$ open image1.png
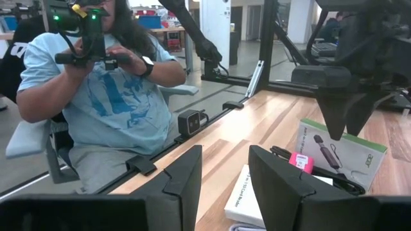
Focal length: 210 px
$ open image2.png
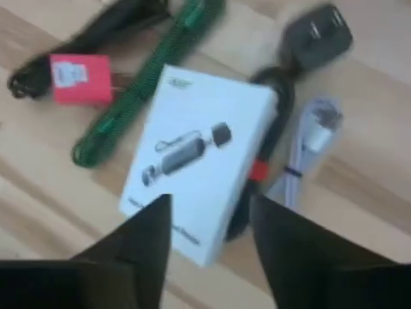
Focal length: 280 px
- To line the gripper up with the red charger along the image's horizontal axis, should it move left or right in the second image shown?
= left
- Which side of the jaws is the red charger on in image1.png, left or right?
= right
